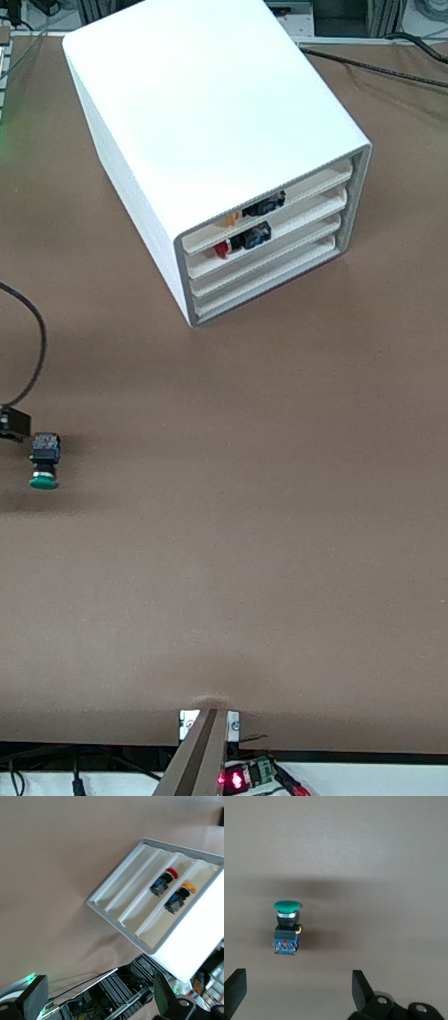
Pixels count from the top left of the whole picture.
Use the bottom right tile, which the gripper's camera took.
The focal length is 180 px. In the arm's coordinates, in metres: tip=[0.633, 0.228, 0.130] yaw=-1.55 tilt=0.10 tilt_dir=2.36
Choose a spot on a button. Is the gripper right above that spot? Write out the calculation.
Button: at (286, 928)
Where the gripper would land: (311, 931)
Gap right in the image: about -0.034 m
Gap up in the image: about 0.011 m
Image right, in the arm's axes = (cos(yaw), sin(yaw)) = (cos(-1.55), sin(-1.55)) = (0.021, -1.000)
Image up, in the arm's axes = (-sin(yaw), cos(yaw)) = (1.000, 0.021)
Move = gap right * image right + gap up * image up = -0.034 * (0.021, -1.000) + 0.011 * (1.000, 0.021) = (0.010, 0.034) m
Goal = tip + move = (0.633, 0.228) + (0.010, 0.034) = (0.643, 0.262) m
Length of the move = sqrt(0.010^2 + 0.034^2) = 0.035 m
Lined up (within 0.02 m)? 0.035 >= 0.02, so no
